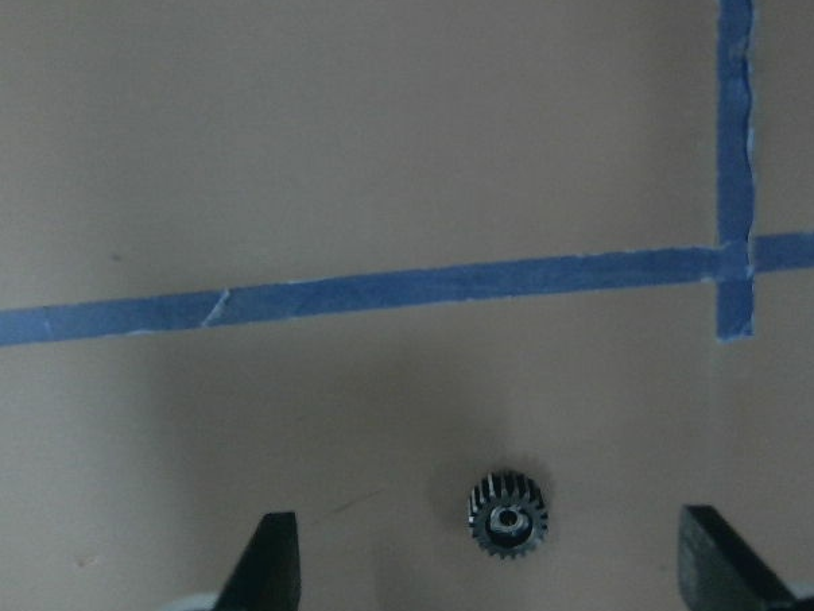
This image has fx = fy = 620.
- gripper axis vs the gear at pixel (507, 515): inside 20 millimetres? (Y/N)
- Y
